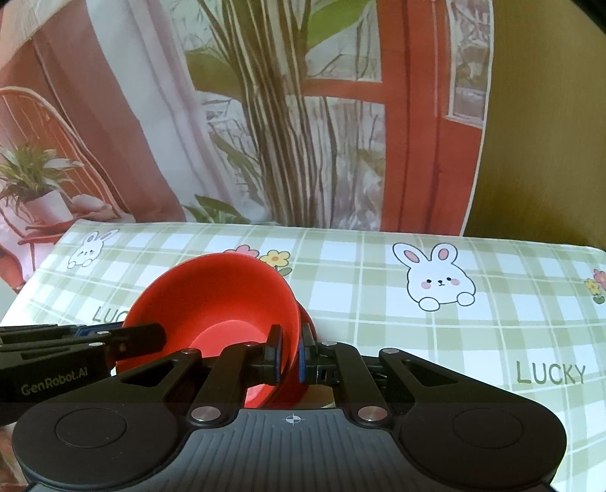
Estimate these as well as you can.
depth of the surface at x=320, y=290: 0.25 m.
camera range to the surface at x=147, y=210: 0.41 m.
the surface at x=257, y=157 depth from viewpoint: 0.30 m.
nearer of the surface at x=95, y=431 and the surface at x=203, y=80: The surface at x=95, y=431.
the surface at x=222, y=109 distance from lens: 0.26 m.
